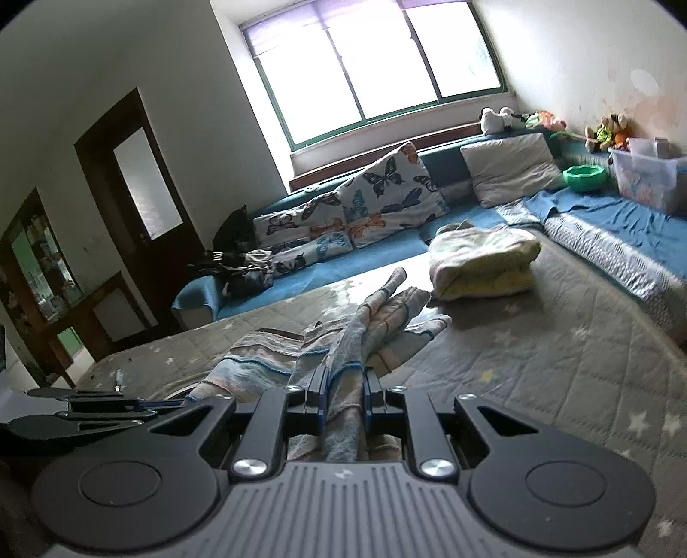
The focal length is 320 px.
The camera is separated from the folded yellow blanket at column 485, row 262 by 39 centimeters.
The estimated depth of the quilted bed at column 537, row 352 from the camera is 28 centimeters.
The estimated distance from the quilted bed at column 537, row 352 to the folded yellow blanket at column 485, row 262 is 14 centimeters.
From where the picture was taken, the spot at column 471, row 84 is about 225 centimeters away.
For the spot at column 288, row 255 versus the spot at column 86, row 326, closer to the camera is the spot at column 288, row 255.
